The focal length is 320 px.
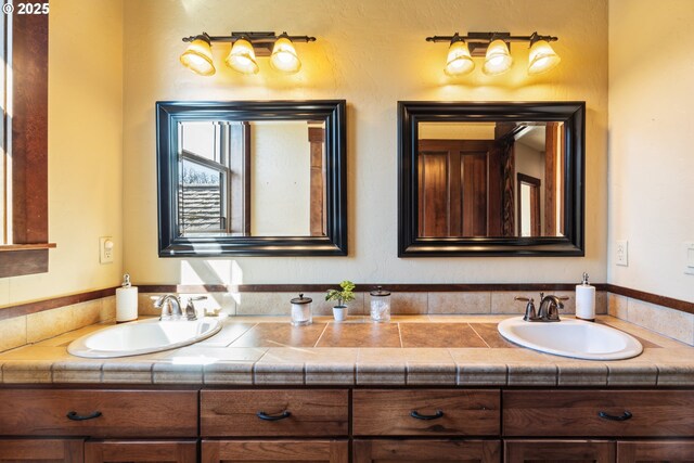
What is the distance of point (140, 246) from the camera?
1554 mm

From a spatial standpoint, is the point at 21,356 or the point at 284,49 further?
the point at 284,49

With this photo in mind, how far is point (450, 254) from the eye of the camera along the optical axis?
1525 mm

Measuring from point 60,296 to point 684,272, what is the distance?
92.6 inches

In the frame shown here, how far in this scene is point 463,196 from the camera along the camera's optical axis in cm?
151

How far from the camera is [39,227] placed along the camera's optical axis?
1.18 metres

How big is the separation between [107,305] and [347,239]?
3.71 ft

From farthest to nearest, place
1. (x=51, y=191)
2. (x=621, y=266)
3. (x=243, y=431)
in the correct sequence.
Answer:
(x=621, y=266) > (x=51, y=191) > (x=243, y=431)

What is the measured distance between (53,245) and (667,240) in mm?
2308

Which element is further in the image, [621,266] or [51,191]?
[621,266]

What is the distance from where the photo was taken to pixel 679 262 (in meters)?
1.18

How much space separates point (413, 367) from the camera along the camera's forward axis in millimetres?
968

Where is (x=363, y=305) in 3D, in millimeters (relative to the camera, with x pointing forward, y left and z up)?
(1539, -80, -353)

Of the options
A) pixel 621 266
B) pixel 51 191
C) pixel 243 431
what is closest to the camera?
pixel 243 431

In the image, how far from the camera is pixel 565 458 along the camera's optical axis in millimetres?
962

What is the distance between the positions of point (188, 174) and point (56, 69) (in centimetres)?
58

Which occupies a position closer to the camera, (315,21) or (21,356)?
(21,356)

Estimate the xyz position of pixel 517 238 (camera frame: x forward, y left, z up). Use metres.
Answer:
(1.52, -0.81, -0.03)

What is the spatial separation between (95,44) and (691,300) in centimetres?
257

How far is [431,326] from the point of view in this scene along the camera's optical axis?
52.9 inches

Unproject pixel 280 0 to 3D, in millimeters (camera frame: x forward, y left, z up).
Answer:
(1542, 320, 1107)

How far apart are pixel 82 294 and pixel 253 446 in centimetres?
98

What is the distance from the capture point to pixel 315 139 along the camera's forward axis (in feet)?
5.03
